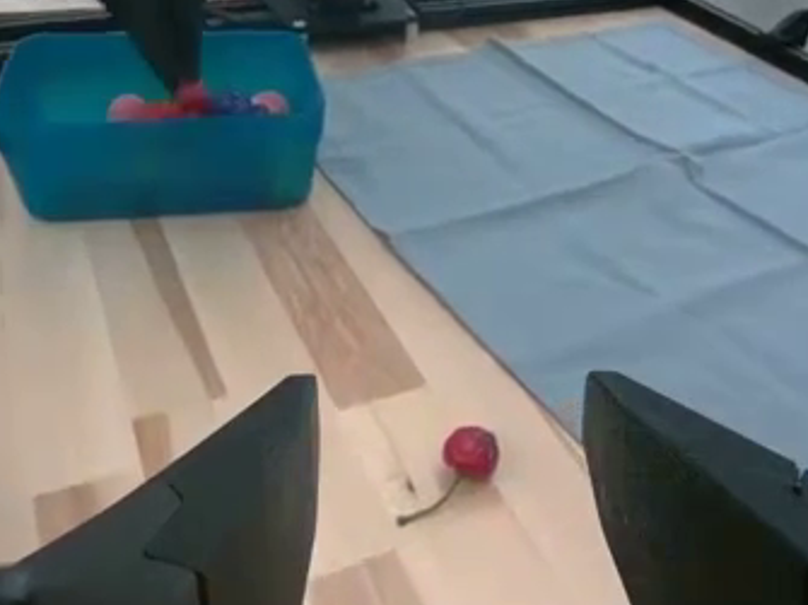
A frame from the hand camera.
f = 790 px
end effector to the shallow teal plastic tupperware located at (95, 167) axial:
13.1 inches
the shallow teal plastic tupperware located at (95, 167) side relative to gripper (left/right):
left
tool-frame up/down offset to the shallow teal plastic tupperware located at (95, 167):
down 1.8 inches
